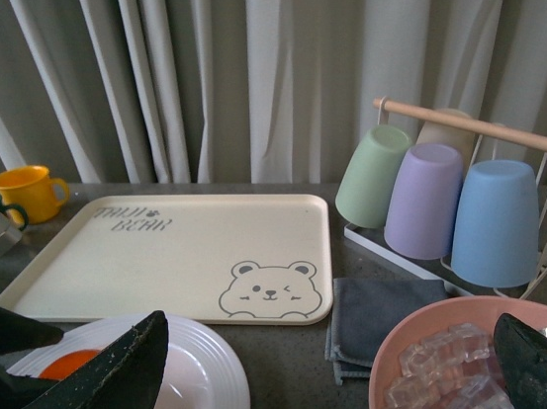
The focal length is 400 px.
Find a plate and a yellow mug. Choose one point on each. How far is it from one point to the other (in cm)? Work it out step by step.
Plate: at (215, 390), depth ~ 32.2 cm
Yellow mug: at (27, 192), depth ~ 56.5 cm
Gap in the image plane ~ 37.7 cm
Depth gap = 56.5 - 32.2 = 24.3 cm
Total distance = sqrt(gap in the image plane**2 + depth gap**2) = sqrt(37.7**2 + 24.3**2) = 44.9 cm
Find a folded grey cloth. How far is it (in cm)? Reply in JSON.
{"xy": [378, 310], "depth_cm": 40.5}
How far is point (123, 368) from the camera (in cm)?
7.7
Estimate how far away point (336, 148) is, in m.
0.666
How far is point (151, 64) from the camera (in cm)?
58.4
